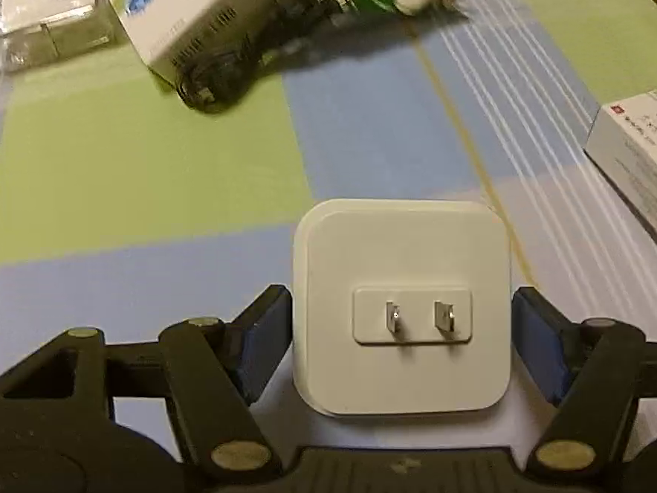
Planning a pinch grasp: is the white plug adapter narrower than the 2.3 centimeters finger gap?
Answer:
no
